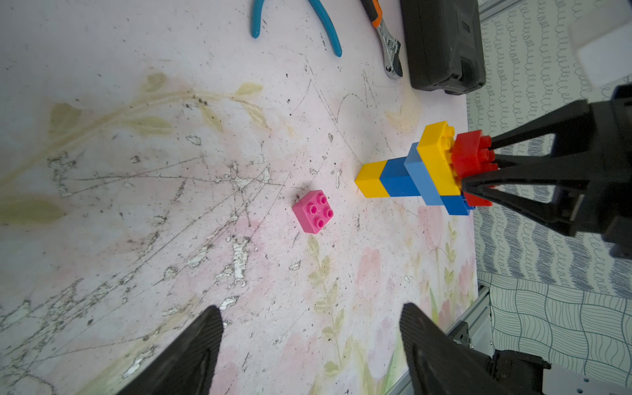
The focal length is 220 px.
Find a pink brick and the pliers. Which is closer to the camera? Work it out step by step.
Pink brick: pixel (312, 210), depth ≈ 22.3 cm
Pliers: pixel (334, 45), depth ≈ 27.4 cm
Depths: 22.3 < 27.4
Closer to the camera: pink brick
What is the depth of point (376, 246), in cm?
32.1
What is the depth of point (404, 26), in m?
0.395
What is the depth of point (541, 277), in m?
0.561
